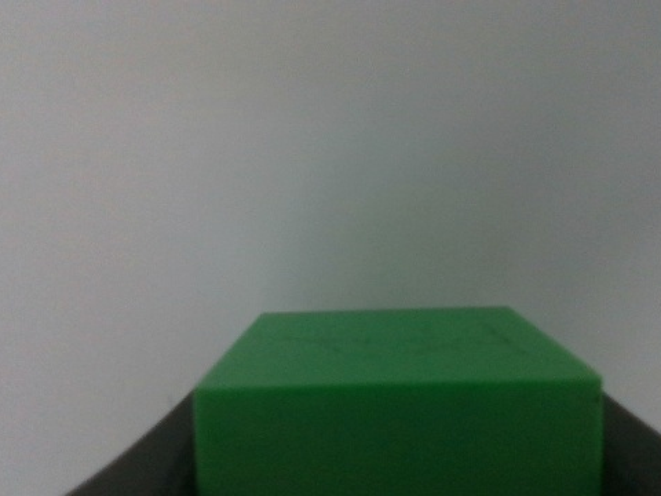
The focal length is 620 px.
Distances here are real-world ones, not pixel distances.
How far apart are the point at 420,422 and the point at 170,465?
0.03 metres

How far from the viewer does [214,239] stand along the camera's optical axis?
0.15 meters

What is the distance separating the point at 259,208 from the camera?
153mm

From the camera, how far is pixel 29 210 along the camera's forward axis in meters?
0.15

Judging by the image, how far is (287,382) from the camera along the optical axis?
0.09m

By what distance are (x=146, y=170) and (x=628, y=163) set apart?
0.12 meters

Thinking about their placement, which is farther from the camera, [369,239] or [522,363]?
[369,239]

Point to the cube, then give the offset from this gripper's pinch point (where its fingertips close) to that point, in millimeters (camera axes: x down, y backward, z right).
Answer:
(400,400), offset (-10, 34, -1)

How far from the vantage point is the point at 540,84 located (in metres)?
0.15

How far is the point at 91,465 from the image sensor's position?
0.521ft

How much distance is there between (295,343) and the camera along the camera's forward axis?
0.11m

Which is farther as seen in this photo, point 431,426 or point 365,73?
point 365,73

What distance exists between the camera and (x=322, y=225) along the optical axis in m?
0.15

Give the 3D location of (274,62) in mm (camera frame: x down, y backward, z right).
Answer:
(-44, -149, -13)

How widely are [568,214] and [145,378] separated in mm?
113

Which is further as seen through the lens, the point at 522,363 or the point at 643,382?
the point at 643,382

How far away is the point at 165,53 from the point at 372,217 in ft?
0.20

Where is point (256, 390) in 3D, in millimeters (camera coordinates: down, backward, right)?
(20, -86, -10)
